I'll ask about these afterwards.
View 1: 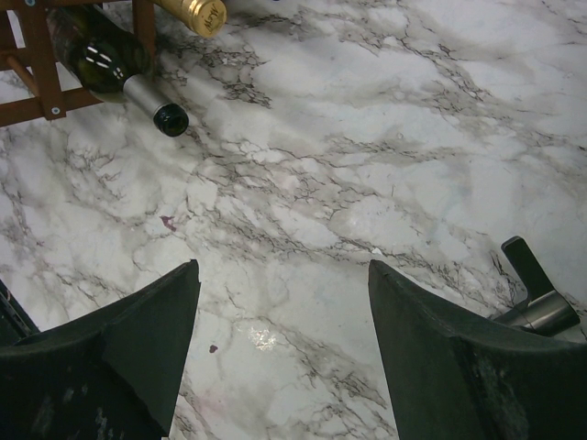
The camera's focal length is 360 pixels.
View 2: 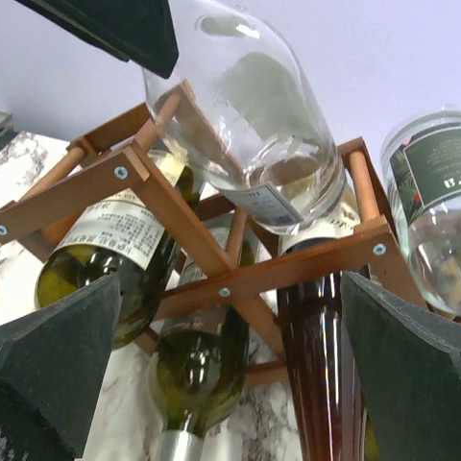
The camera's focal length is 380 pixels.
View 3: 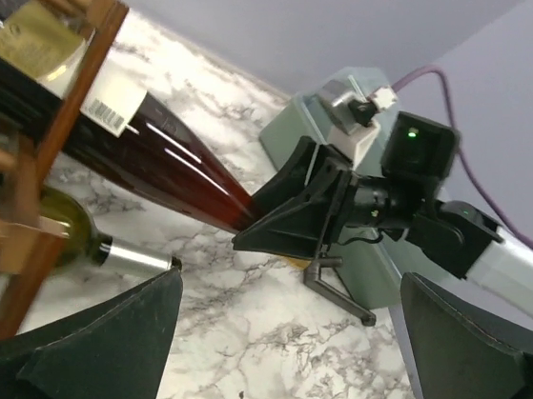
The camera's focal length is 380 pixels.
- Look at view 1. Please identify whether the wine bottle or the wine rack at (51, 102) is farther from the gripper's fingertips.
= wine rack
